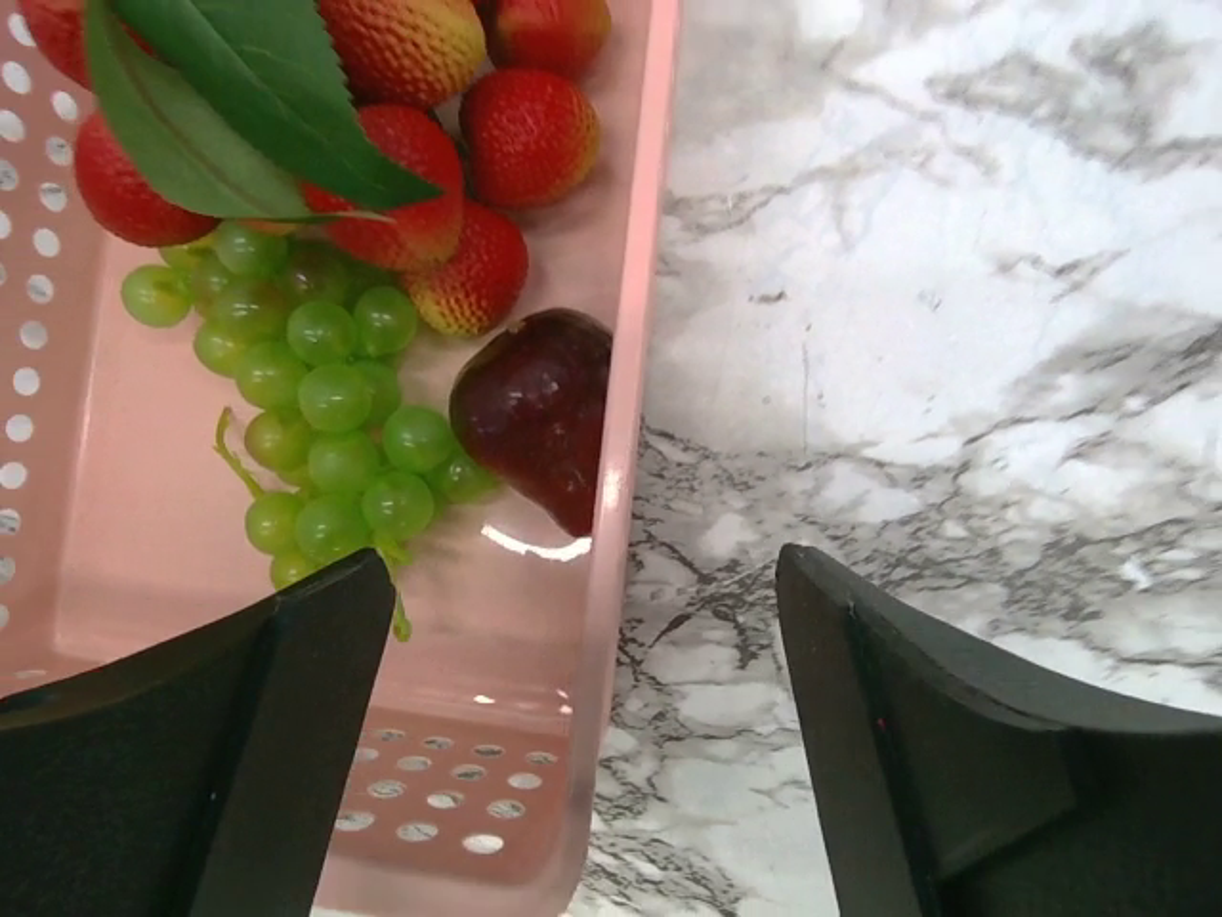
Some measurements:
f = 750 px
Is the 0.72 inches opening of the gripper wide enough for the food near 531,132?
No.
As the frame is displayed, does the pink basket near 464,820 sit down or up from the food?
Down.
